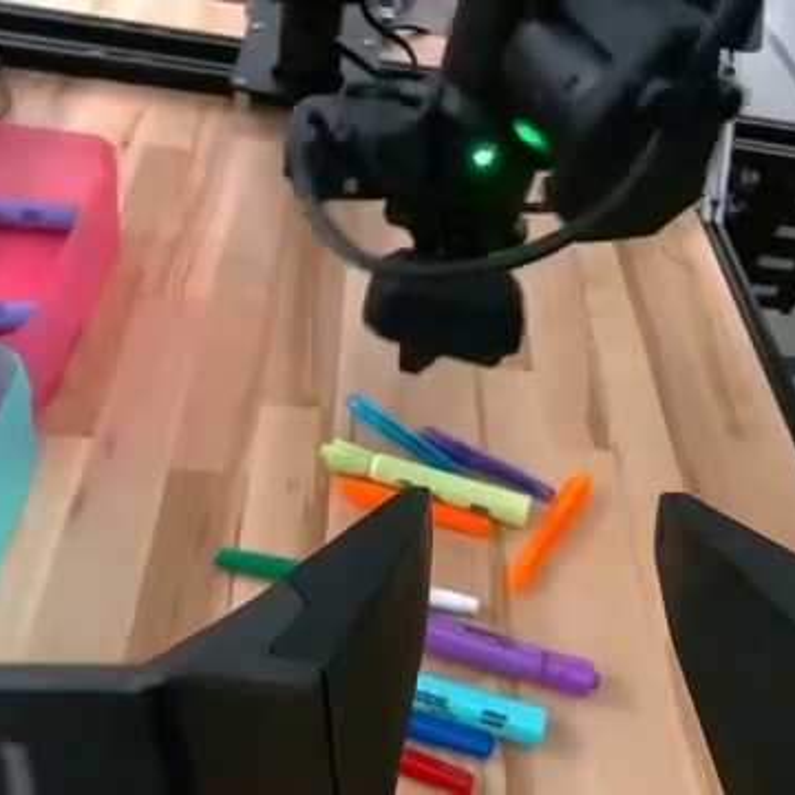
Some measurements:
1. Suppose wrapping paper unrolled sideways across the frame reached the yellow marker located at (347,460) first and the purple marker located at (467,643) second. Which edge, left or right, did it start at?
left
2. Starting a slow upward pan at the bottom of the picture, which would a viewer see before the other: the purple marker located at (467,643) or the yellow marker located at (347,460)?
the purple marker
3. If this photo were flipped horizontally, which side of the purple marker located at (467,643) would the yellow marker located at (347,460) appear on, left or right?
right
